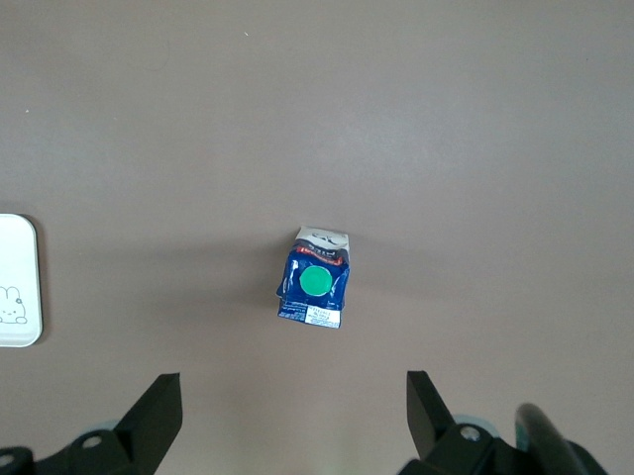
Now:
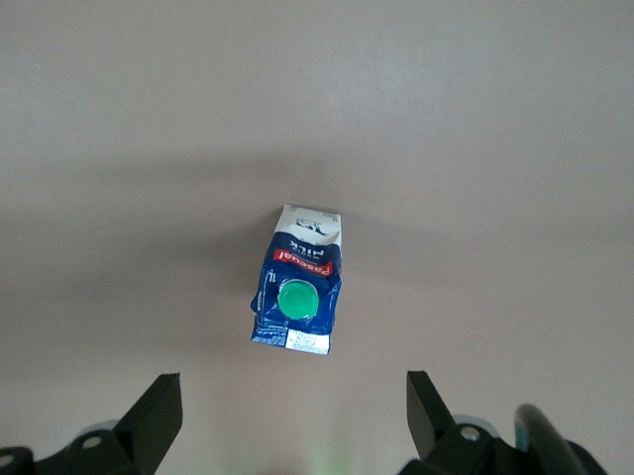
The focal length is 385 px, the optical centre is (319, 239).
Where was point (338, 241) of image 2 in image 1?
[346, 248]
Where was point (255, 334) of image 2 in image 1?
[281, 310]
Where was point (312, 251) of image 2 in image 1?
[326, 252]
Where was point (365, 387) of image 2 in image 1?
[370, 395]
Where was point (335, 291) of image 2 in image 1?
[345, 275]
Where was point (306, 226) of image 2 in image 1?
[320, 237]
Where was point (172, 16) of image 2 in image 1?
[220, 81]
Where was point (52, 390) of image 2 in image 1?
[88, 395]
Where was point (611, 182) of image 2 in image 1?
[572, 208]
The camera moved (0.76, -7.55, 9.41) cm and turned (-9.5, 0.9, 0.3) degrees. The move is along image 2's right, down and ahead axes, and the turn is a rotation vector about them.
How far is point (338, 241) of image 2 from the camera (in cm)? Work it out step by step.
Match in image 1: (346, 248)
Lens distortion: small
Corrected for the turn = (346, 248) rotated by (9.5, -0.9, -0.3) degrees = (340, 184)
Disparity in y = 184 - 241 = -57 px
Pixels from centre = 184 - 239 = -55 px
Depth = (focal length * move down - pixels from centre * move ahead) / disparity = (385 * (-7.55) - (-55) * 9.41) / (-57) = (-2906.75 - (-517.55)) / (-57) = -2389.2 / (-57) = 41.9 cm
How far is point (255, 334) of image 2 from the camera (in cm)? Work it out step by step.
Match in image 1: (281, 310)
Lens distortion: small
Corrected for the turn = (281, 310) rotated by (9.5, -0.9, -0.3) degrees = (276, 246)
Disparity in y = 246 - 334 = -88 px
Pixels from centre = 246 - 239 = 7 px
Depth = (focal length * move down - pixels from centre * move ahead) / disparity = (385 * (-7.55) - 7 * 9.41) / (-88) = (-2906.75 - 65.87) / (-88) = -2972.62 / (-88) = 33.8 cm
